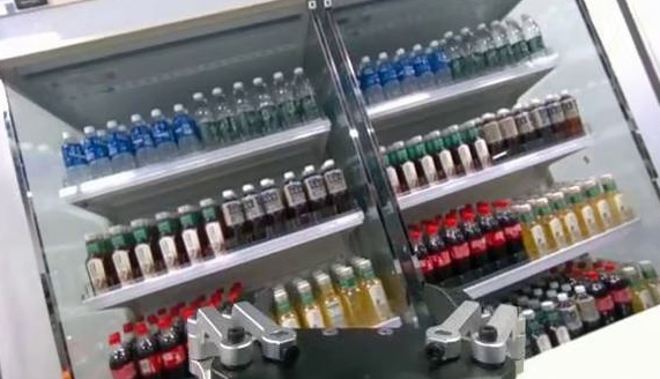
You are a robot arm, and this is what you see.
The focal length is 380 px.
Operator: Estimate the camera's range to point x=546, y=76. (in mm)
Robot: Point x=546, y=76 sits about 1630 mm away.
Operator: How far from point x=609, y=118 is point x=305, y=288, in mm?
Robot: Estimated: 1274 mm.
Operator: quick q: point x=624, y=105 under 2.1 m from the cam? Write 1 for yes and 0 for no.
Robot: 1
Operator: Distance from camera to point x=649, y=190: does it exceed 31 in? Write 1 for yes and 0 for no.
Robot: 1
